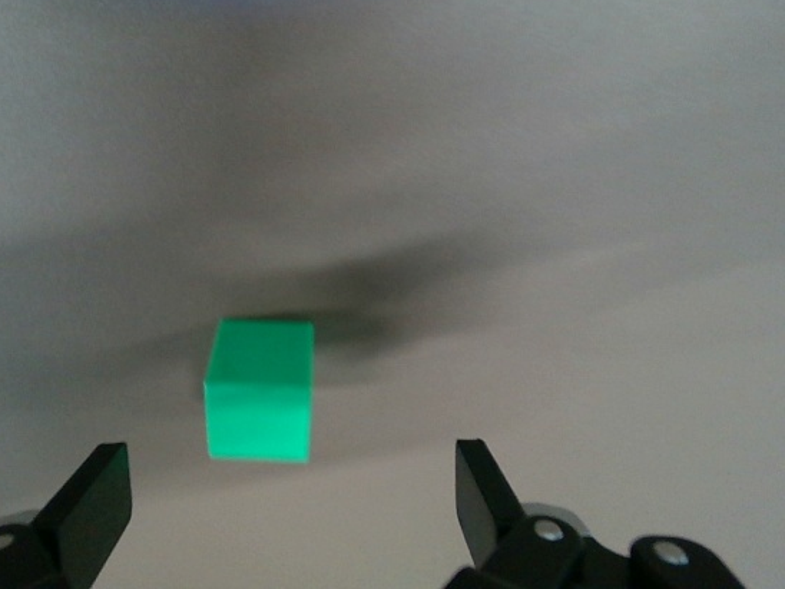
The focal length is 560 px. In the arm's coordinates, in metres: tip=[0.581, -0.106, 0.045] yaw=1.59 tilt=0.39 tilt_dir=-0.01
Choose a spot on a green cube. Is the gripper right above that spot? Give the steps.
Green cube: at (261, 366)
Where the gripper would land: (299, 366)
Gap right in the image ≈ -0.014 m
Gap up in the image ≈ -0.001 m
Image right, in the arm's axes = (cos(yaw), sin(yaw)) = (cos(1.59), sin(1.59)) = (-0.019, 1.000)
Image up, in the arm's axes = (-sin(yaw), cos(yaw)) = (-1.000, -0.019)
Move = gap right × image right + gap up × image up = -0.014 × (-0.019, 1.000) + (-0.001) × (-1.000, -0.019) = (0.001, -0.014) m
Goal = tip + move = (0.581, -0.106) + (0.001, -0.014) = (0.582, -0.120) m
Length of the move = √(0.001² + (-0.014)²) = 0.014 m
Lined up (within 0.02 m)? 0.014 < 0.02, so yes
